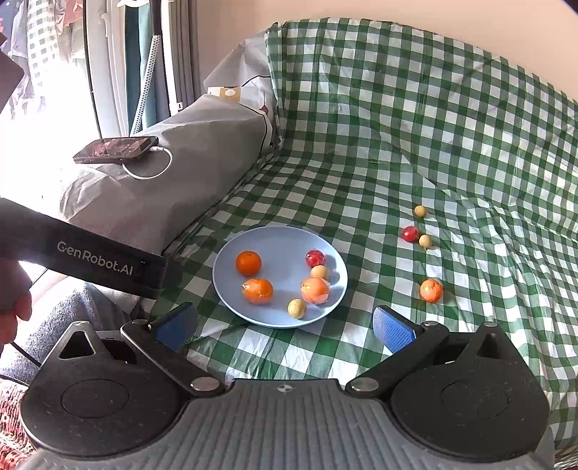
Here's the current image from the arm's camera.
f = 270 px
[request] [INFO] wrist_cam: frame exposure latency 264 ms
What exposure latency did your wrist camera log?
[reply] The logged exposure latency was 264 ms.
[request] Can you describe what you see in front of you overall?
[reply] A green-and-white checked cloth is spread out in front of me, with a grey plate holding several small round fruits and a few more lying on the cloth to its right. On the left, a dark device with a white cable rests on a grey cushion-like object, and a person's hand is near a black bar with lettering on it. My two dark, rounded gripper fingers are visible at the bottom.
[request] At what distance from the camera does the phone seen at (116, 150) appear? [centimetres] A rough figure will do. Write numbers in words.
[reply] thirty-five centimetres
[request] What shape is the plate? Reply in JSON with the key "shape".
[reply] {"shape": "round"}
